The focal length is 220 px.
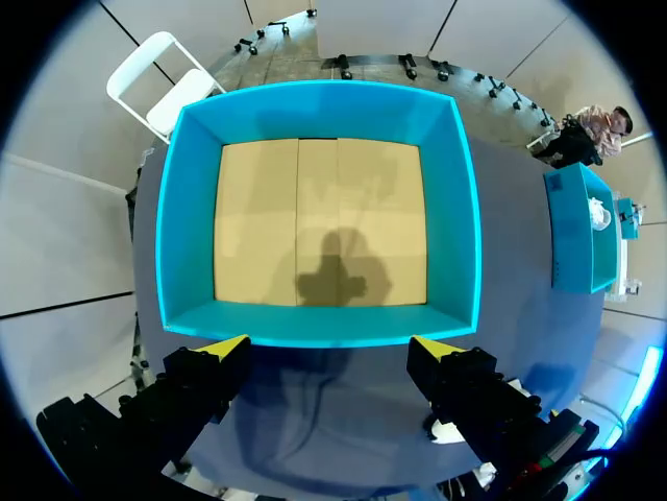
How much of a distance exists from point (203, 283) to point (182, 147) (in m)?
0.207

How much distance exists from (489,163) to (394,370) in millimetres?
455

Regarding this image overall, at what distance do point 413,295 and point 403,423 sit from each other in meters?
0.285

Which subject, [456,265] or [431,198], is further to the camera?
[431,198]

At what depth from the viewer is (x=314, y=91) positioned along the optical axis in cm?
21.6

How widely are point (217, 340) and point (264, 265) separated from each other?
6.66 inches

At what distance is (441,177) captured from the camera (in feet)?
0.899

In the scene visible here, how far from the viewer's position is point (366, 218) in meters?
0.338

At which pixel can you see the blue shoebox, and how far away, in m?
(455,208), 0.242 m

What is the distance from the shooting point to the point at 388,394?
34.4 cm

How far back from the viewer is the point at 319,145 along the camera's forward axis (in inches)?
13.27

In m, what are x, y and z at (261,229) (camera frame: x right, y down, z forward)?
(-0.112, -0.042, 0.337)

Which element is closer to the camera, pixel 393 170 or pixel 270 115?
pixel 270 115

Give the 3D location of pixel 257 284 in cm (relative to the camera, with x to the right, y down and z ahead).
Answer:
(-11.7, 4.6, 33.7)

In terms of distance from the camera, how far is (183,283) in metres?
0.248

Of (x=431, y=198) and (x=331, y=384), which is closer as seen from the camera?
(x=431, y=198)

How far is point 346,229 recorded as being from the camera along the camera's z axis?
13.31 inches

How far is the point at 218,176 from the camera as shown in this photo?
13.18 inches
